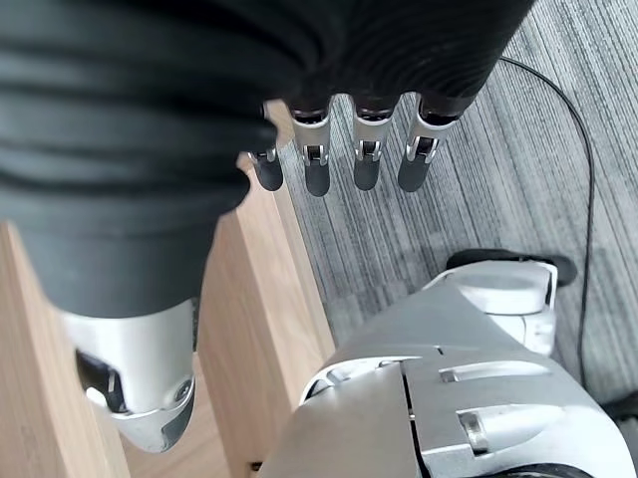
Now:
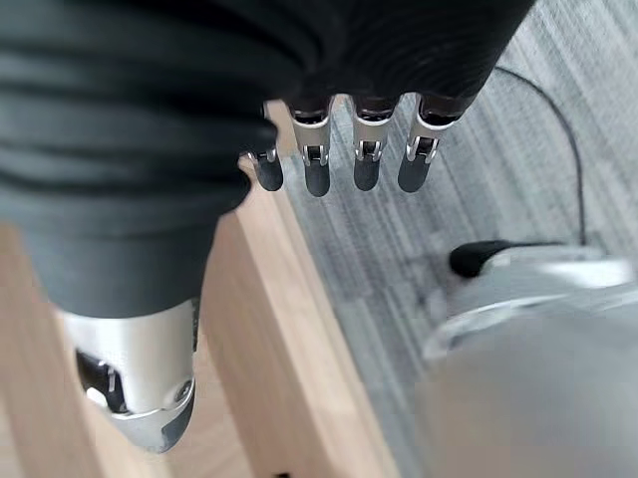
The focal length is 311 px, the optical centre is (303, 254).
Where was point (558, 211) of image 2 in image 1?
[565, 223]
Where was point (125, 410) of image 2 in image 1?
on the gripper
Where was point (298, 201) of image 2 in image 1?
[297, 189]
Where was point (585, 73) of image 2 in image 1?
[609, 77]
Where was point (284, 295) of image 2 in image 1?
[275, 285]
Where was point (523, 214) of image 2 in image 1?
[528, 222]
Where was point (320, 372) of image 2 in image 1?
[305, 366]
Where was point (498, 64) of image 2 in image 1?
[517, 61]
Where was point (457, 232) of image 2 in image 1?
[457, 235]
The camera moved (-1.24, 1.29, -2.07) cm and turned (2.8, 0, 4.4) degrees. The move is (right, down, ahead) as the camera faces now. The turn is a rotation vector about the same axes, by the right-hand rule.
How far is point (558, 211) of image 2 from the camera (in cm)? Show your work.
Same point in image 1: (565, 223)
Lens distortion: small
With the camera's turn undone = (565, 223) rotated by (-2.8, 0, -4.4) degrees = (561, 218)
Shift in y = 218 − 211 = 7 px, too small to triangulate
Depth by eye ≈ 51.3 cm
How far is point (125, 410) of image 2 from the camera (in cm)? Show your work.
Same point in image 1: it moves with the camera, so can't triangulate
Depth by eye ≈ 7.9 cm
